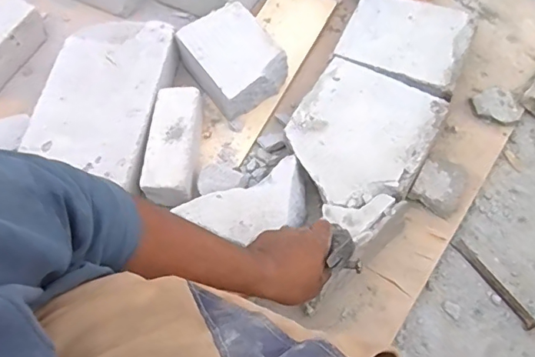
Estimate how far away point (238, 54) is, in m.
0.85
